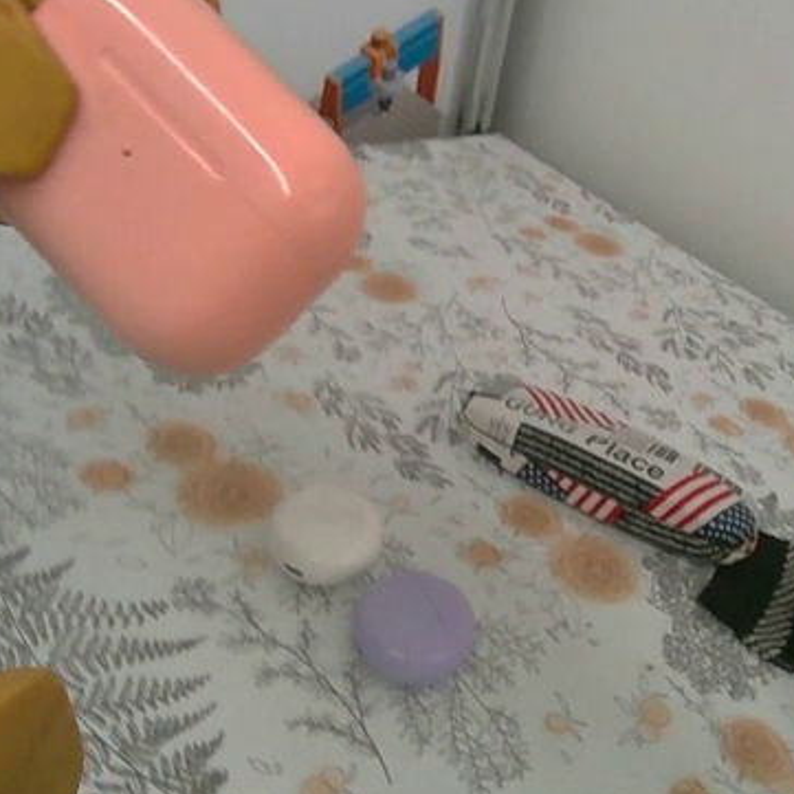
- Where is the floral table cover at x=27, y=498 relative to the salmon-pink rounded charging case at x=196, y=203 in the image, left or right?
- Left.
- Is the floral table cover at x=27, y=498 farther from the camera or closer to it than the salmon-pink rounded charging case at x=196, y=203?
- Farther.
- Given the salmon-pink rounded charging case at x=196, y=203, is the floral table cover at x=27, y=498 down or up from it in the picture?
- Down.
